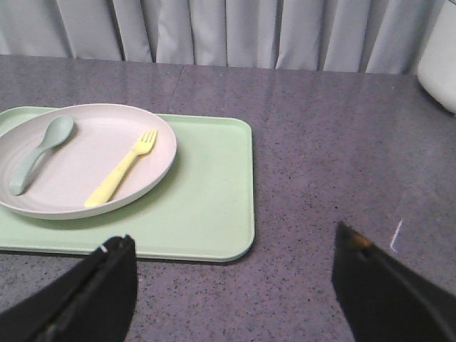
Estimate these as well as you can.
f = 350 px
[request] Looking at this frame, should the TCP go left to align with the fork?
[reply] yes
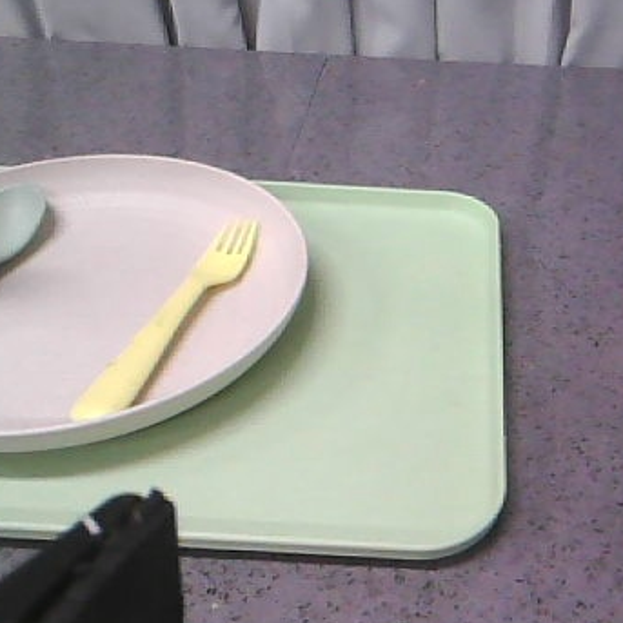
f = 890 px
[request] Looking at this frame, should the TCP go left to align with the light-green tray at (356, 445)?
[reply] yes
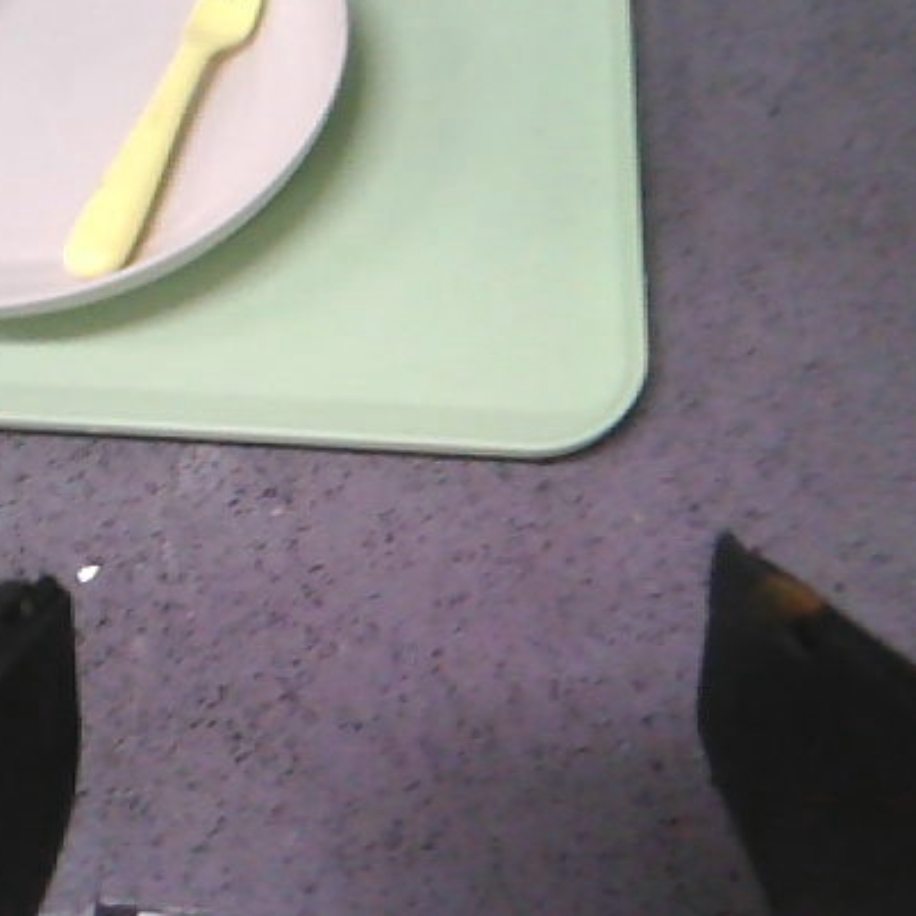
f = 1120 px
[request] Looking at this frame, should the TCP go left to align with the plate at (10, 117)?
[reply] yes
